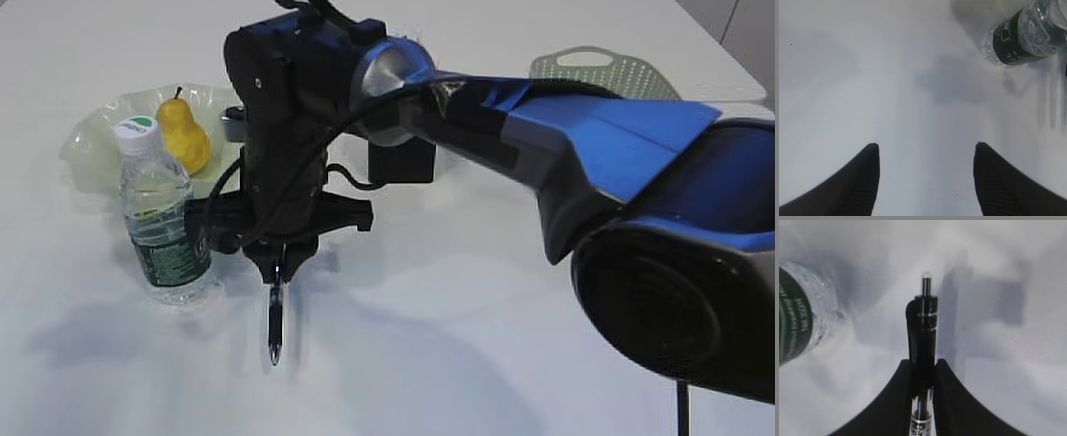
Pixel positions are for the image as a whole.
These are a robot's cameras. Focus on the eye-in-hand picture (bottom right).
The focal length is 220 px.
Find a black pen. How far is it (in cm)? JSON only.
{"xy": [923, 330], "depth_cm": 10.4}
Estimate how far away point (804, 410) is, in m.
0.18
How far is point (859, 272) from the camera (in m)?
0.14
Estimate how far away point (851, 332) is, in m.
0.15
